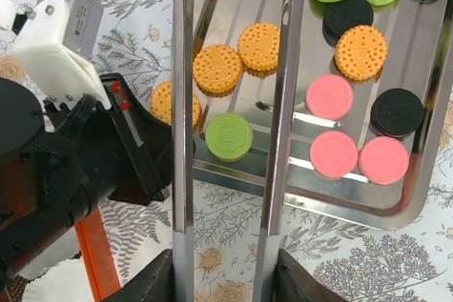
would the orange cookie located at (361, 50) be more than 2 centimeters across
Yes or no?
yes
